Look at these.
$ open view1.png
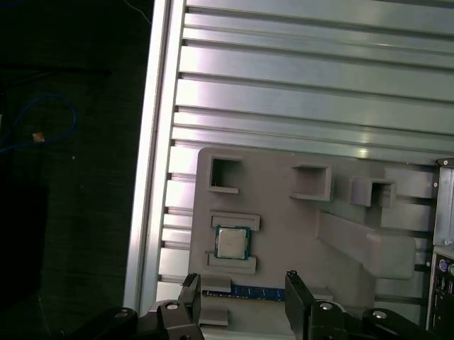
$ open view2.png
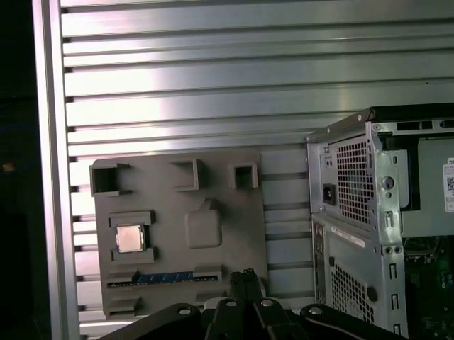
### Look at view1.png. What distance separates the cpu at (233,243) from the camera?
309 mm

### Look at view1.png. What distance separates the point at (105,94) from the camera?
1179 mm

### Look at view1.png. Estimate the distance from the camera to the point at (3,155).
1169 mm

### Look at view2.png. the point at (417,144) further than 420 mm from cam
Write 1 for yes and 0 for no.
0

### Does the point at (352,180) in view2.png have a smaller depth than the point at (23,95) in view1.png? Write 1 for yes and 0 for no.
1

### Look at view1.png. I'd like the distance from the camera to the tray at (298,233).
324 mm

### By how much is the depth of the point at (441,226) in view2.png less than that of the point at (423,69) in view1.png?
116 mm

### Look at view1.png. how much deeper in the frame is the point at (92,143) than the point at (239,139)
846 mm

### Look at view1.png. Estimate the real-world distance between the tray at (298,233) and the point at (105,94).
1117 mm

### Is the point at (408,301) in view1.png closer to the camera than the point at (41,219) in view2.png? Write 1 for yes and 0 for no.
1

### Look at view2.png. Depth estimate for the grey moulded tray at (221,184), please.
370 mm

